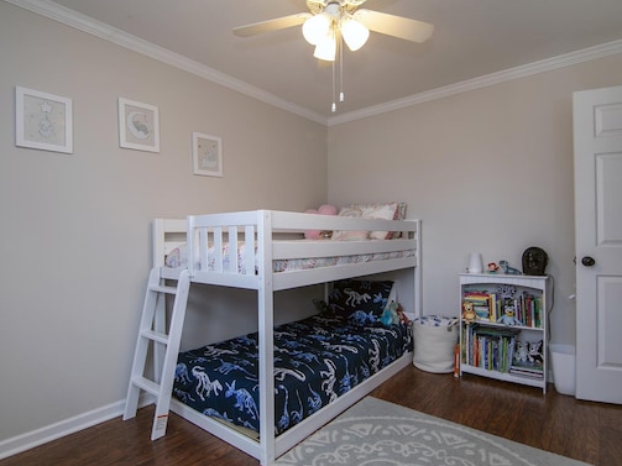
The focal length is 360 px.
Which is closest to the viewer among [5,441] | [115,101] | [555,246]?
[5,441]

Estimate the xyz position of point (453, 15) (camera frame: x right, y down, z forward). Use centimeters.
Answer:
(84, -129, 219)

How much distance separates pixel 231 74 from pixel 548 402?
10.9 ft

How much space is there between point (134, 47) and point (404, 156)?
7.96 ft

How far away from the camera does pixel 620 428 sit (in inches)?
81.7

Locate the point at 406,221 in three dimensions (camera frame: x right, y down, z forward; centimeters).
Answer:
(84, -10, 323)

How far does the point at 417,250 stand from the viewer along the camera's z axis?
11.0 ft

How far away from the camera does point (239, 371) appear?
6.89ft

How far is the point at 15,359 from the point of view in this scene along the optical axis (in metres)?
1.89

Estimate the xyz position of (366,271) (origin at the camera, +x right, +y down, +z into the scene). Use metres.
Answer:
(0.39, 0.27, 2.58)

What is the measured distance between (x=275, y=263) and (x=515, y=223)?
2150 millimetres

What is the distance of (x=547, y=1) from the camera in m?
2.08

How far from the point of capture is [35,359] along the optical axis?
195 cm

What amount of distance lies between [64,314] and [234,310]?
47.6 inches

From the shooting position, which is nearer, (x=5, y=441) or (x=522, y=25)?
(x=5, y=441)

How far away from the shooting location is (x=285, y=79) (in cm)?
305

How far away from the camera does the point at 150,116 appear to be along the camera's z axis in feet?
8.09

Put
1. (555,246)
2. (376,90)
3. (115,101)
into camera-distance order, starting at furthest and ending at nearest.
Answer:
1. (376,90)
2. (555,246)
3. (115,101)

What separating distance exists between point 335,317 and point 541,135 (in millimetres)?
2322

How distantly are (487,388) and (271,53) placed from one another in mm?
2890

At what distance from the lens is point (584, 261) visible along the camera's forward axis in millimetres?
2430

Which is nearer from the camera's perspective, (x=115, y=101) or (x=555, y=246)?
(x=115, y=101)

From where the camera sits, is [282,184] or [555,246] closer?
[555,246]
